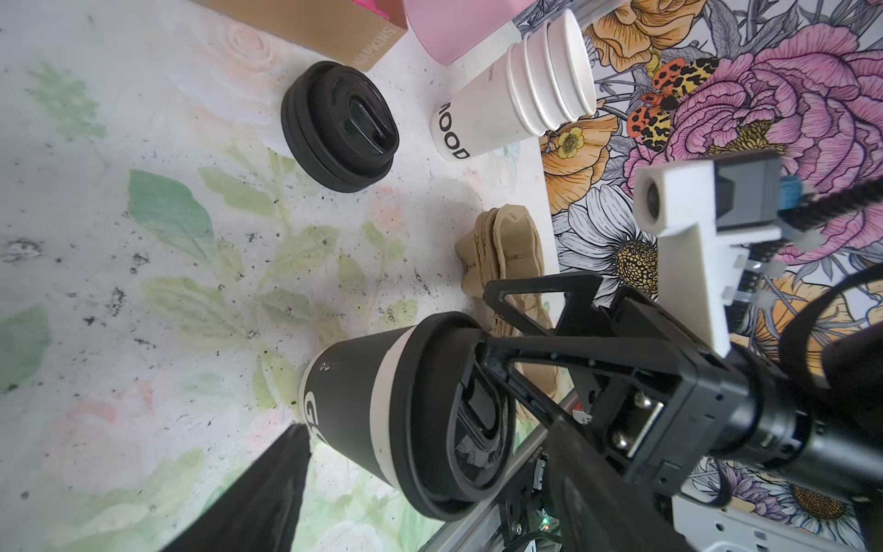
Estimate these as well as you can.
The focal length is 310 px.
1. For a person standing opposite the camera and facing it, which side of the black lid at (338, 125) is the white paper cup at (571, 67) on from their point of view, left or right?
left
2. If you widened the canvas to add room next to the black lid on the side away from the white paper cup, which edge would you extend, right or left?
left
